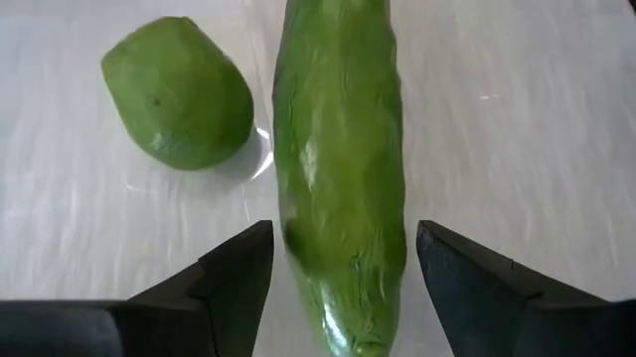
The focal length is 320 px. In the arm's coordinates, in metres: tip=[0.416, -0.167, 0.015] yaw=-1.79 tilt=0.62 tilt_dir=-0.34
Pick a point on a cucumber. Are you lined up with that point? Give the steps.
Cucumber: pixel (336, 80)
Spot straight below the gripper: (349, 237)
Offset right in the picture ≈ -0.007 m
Offset up in the picture ≈ 0.040 m
Picture right, in the arm's axes = (cos(yaw), sin(yaw)) = (cos(-1.79), sin(-1.79)) = (-0.217, -0.976)
Picture up, in the arm's axes = (-sin(yaw), cos(yaw)) = (0.976, -0.217)
Move = offset right × picture right + offset up × picture up = -0.007 × (-0.217, -0.976) + 0.040 × (0.976, -0.217) = (0.041, -0.002) m
New position = tip + move = (0.416, -0.167) + (0.041, -0.002) = (0.457, -0.169) m
Distance to move = √(0.041² + (-0.002)²) = 0.041 m
Lined up (within 0.02 m)? 0.041 ≥ 0.02, so no
